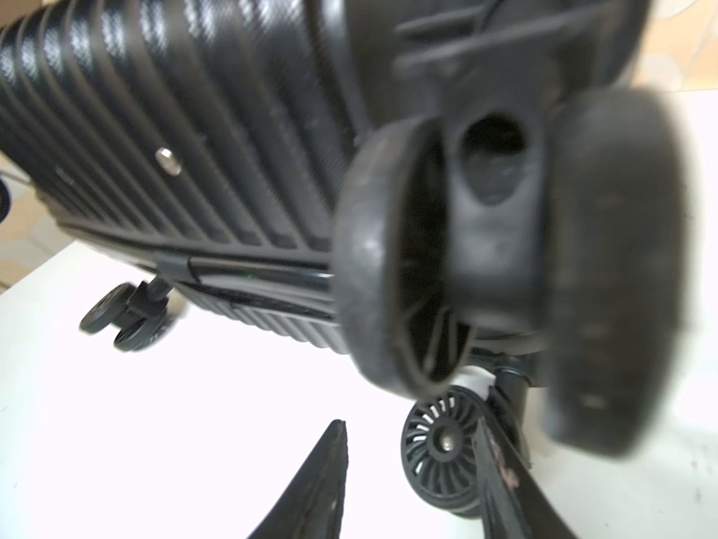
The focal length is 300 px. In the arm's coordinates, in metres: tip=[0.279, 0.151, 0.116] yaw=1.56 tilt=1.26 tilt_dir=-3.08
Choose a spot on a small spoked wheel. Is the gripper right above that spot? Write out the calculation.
Small spoked wheel: at (441, 448)
Where the gripper would land: (416, 441)
Offset right in the image: about 0.000 m
Offset up in the image: about 0.020 m, ignoring height (the point only appears below the landing spot because of the viewpoint)
Image right, in the arm's axes = (cos(yaw), sin(yaw)) = (cos(1.56), sin(1.56)) = (0.011, 1.000)
Image up, in the arm's axes = (-sin(yaw), cos(yaw)) = (-1.000, 0.011)
Move = offset right * image right + offset up * image up = 0.000 * (0.011, 1.000) + 0.020 * (-1.000, 0.011) = (-0.020, 0.000) m
New position = tip + move = (0.279, 0.151) + (-0.020, 0.000) = (0.259, 0.151) m
Length of the move = sqrt((-0.020)^2 + 0.000^2) = 0.02000 m
Lined up (within 0.02 m)? 0.02000 >= 0.02, so no
